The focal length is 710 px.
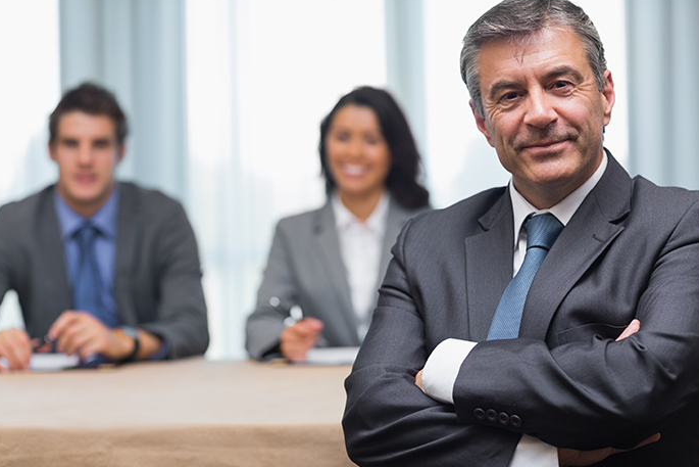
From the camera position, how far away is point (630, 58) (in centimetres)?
409

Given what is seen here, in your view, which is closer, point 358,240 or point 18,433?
point 18,433

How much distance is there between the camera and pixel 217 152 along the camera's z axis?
4.31 m

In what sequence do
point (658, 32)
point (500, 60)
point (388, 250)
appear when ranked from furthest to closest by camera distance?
point (658, 32) > point (388, 250) > point (500, 60)

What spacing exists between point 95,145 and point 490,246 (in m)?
1.85

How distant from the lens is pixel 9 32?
428 centimetres

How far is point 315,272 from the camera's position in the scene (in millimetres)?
2577

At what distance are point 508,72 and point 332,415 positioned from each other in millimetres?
695

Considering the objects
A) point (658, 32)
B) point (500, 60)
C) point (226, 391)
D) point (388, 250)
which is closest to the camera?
point (500, 60)

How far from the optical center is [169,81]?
14.0 ft

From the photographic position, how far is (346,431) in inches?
46.6

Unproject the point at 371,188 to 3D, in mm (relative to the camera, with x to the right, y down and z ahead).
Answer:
(86, -172, 2728)

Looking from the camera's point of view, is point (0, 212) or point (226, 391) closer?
point (226, 391)

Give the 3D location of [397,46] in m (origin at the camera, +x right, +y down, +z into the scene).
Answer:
(0.28, -1.10, 4.20)

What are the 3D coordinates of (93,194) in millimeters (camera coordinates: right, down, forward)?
(-937, -142, 2603)

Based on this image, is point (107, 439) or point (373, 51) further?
point (373, 51)

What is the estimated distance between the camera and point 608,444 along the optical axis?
1.02 metres

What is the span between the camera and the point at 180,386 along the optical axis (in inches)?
66.9

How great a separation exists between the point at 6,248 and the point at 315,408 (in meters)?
1.71

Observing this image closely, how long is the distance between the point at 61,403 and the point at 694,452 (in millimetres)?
1221

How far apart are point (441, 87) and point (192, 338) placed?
2.41 metres

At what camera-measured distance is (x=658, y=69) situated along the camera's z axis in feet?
13.4

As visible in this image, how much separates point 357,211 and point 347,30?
1867mm
